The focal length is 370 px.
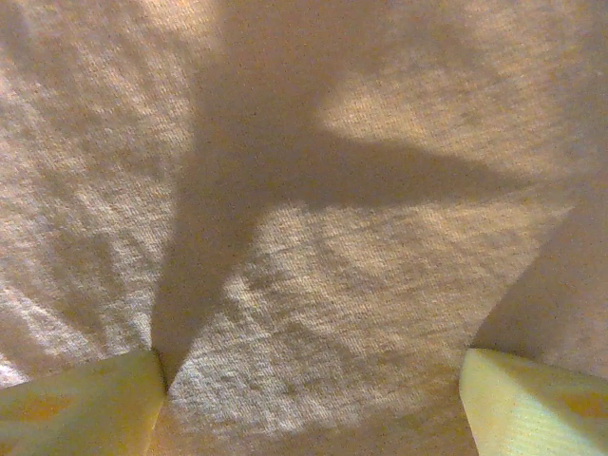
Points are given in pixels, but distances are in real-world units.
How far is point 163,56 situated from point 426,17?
0.186 ft

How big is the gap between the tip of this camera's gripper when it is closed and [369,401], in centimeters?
1.7

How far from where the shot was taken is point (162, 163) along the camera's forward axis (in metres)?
0.082

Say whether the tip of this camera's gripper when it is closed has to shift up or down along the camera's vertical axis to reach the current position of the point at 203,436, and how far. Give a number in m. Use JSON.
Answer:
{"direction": "down", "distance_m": 0.018}

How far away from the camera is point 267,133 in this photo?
0.268ft

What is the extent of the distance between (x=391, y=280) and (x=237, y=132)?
0.160ft

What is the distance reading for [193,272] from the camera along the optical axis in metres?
0.087

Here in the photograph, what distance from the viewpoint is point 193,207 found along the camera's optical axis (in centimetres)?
8.4

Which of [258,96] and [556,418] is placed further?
[258,96]

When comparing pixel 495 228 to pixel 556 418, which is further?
pixel 495 228

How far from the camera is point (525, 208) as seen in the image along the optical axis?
0.085 meters

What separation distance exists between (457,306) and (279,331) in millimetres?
43

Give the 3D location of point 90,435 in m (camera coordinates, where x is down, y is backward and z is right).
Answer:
(0.037, -0.066, -0.039)

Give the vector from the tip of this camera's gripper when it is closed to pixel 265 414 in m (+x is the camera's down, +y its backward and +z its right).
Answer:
(0.012, 0.000, -0.011)

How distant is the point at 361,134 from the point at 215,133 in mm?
32

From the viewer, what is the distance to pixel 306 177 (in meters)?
0.084

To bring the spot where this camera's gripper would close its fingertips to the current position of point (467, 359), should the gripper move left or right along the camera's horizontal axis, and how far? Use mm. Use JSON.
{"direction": "right", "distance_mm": 38}

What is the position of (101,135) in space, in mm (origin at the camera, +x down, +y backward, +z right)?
(-21, -82, -45)

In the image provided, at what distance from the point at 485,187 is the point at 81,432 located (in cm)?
9.4

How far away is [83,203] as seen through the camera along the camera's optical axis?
84 mm

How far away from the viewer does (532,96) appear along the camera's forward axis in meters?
0.082

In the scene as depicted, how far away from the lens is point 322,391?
9.3 cm

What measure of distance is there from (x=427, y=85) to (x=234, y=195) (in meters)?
0.049

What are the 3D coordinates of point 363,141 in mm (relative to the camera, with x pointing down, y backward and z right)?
(-20, -83, 13)
